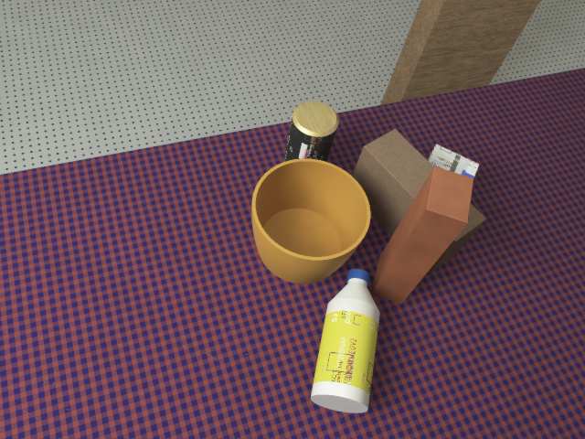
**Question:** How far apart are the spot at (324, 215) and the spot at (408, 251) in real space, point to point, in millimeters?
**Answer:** 192

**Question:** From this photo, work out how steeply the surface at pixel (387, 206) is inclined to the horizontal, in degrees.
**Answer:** 90

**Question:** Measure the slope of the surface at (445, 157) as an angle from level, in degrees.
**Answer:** 0

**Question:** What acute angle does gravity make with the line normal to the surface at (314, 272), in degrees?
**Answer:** 83

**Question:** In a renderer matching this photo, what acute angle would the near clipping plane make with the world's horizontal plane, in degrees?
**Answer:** 32

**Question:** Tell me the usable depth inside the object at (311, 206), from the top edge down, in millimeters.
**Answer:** 99

